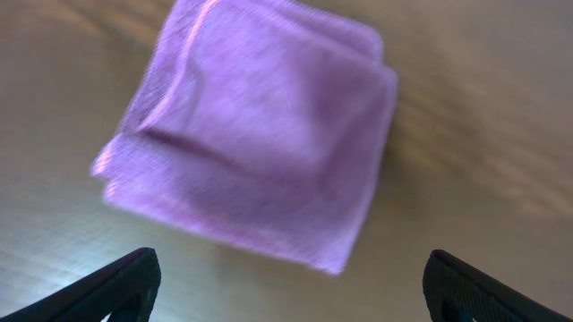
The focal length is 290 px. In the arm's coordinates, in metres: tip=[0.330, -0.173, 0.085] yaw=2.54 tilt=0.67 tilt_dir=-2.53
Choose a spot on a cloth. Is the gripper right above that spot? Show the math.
Cloth: pixel (239, 157)
Spot straight below the gripper: (252, 241)
Gap right in the picture: about -0.008 m
Gap up in the picture: about 0.048 m
Picture right, in the arm's axes = (cos(yaw), sin(yaw)) = (cos(2.54), sin(2.54)) = (-0.824, 0.566)
Picture up, in the arm's axes = (-sin(yaw), cos(yaw)) = (-0.566, -0.824)
Move = gap right * picture right + gap up * picture up = -0.008 * (-0.824, 0.566) + 0.048 * (-0.566, -0.824) = (-0.021, -0.044) m
Target = tip + move = (0.330, -0.173) + (-0.021, -0.044) = (0.309, -0.217) m
Distance to move = sqrt((-0.021)^2 + (-0.044)^2) = 0.049 m
Lined up (within 0.02 m)? 0.049 >= 0.02, so no
